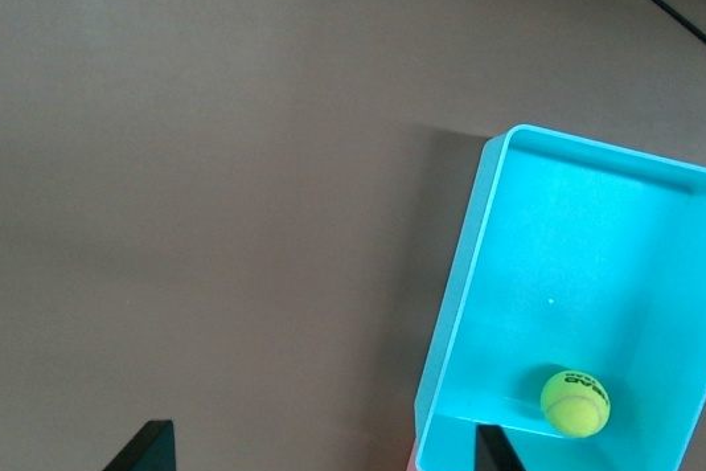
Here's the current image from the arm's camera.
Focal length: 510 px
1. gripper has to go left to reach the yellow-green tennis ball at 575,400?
No
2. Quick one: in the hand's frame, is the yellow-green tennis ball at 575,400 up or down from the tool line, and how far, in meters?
0.126m down
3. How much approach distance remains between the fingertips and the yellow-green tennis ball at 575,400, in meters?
0.321m
